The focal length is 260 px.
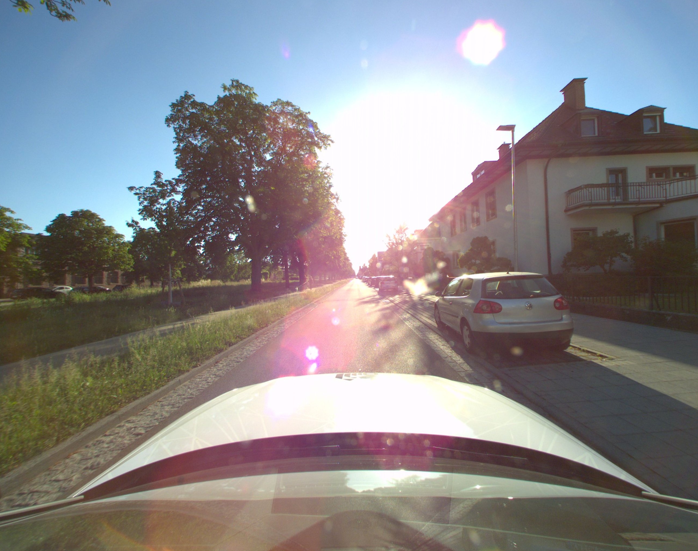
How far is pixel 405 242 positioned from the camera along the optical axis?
1593 inches

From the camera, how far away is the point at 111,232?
3386 centimetres

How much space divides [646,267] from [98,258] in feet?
157

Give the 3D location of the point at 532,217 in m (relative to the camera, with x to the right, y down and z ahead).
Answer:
(9.99, -3.11, 14.07)

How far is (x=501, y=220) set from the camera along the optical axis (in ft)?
55.4

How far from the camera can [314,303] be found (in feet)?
54.1

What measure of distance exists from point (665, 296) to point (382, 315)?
10906mm

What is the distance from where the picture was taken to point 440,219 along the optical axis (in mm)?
28736

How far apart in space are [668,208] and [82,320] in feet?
81.3

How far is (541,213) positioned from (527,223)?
0.83 metres

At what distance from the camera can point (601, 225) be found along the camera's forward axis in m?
14.0

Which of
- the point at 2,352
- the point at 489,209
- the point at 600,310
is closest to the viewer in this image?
the point at 2,352

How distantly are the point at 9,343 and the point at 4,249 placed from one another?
29.1 metres

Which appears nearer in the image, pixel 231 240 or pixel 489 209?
pixel 489 209

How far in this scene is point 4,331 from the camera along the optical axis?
644 centimetres

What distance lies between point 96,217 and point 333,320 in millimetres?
41060

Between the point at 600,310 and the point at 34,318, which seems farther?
the point at 34,318

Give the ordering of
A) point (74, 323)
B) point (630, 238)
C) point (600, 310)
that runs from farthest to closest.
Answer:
point (630, 238)
point (74, 323)
point (600, 310)

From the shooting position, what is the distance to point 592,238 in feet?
39.2

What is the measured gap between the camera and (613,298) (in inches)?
373

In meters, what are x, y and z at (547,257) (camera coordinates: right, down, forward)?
(10.81, -0.98, 14.03)

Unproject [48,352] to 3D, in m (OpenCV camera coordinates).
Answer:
(-6.11, 1.55, 5.45)
